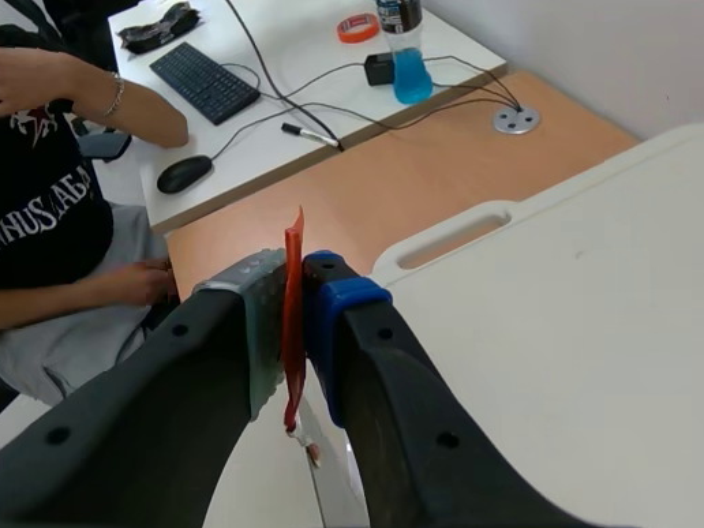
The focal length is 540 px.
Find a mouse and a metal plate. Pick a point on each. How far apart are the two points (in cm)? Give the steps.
Mouse: at (186, 172), depth ≈ 94.3 cm
Metal plate: at (510, 122), depth ≈ 86.8 cm
Difference in the image plane ≈ 55.6 cm
Depth difference = 94.3 - 86.8 = 7.5 cm
Total distance = √(difference in the image plane² + depth difference²) = √(55.6² + 7.5²) = 56.1 cm
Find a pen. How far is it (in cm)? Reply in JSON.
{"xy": [289, 128], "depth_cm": 98.0}
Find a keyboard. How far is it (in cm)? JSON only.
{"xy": [203, 83], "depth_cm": 116.6}
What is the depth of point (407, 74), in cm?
93.5
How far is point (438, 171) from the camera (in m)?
0.834
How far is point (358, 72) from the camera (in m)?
1.059
